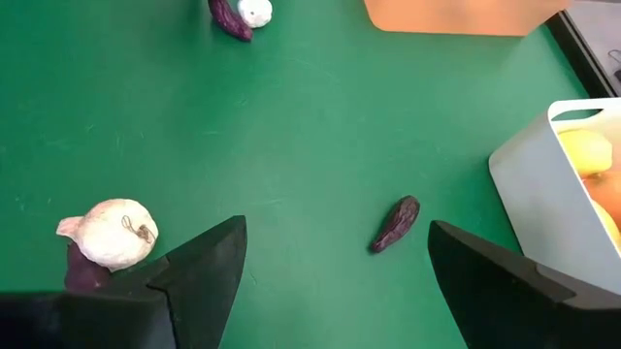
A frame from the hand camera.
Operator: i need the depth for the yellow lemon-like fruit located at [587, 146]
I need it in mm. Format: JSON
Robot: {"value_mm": 296}
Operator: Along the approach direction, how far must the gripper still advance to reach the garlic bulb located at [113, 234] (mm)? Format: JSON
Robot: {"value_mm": 65}
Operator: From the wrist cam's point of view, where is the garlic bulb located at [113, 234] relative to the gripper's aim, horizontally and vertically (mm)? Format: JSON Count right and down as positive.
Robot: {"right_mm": -130, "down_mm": 42}
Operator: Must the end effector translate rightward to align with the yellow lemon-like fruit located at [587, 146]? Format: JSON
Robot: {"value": true}
